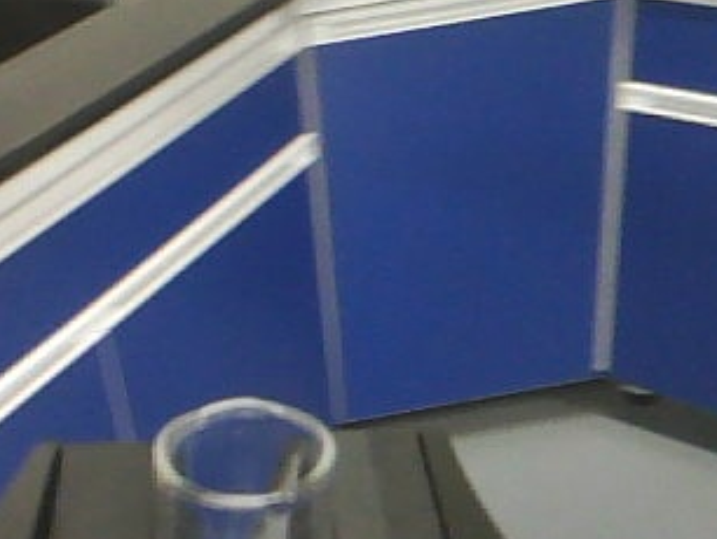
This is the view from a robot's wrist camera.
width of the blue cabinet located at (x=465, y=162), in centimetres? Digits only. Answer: 33.3
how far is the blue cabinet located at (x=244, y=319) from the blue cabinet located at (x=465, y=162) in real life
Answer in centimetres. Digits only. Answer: 33.2
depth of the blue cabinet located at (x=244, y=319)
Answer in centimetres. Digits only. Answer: 133.3
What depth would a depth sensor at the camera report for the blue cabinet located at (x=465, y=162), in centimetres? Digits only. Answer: 140.1
